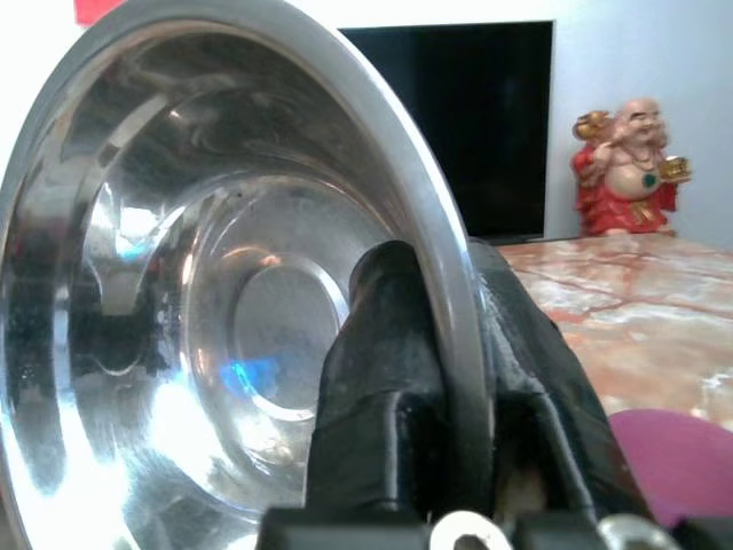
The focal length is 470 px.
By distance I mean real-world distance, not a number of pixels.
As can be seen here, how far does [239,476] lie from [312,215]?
0.265ft

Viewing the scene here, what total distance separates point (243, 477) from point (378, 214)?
0.090 metres

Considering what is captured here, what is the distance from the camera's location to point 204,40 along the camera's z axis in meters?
0.084

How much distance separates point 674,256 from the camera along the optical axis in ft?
2.758

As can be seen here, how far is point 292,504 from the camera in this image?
0.134 m

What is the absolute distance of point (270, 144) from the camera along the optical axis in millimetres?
114

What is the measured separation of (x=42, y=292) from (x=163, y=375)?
0.042 metres

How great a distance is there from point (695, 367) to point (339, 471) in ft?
1.760

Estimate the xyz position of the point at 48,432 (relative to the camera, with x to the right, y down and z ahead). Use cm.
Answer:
(-9.3, 4.7, 13.5)

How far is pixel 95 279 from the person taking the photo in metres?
0.139

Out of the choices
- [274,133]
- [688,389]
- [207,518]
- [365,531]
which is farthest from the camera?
[688,389]

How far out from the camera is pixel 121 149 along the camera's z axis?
0.123m

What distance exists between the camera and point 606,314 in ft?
1.984

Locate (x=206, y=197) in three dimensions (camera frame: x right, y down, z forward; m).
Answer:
(-0.046, -0.022, 0.134)

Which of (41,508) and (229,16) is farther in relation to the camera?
(41,508)

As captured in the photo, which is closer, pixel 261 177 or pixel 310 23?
pixel 310 23

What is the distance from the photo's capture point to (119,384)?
0.144m

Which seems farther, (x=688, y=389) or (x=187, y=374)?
(x=688, y=389)

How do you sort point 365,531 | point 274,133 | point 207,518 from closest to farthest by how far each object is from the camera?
point 365,531 → point 274,133 → point 207,518

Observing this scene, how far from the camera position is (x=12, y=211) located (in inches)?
4.69

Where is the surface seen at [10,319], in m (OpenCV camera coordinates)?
(-0.099, 0.013, 0.128)

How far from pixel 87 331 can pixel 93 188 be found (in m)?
0.044

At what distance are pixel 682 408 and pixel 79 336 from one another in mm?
470
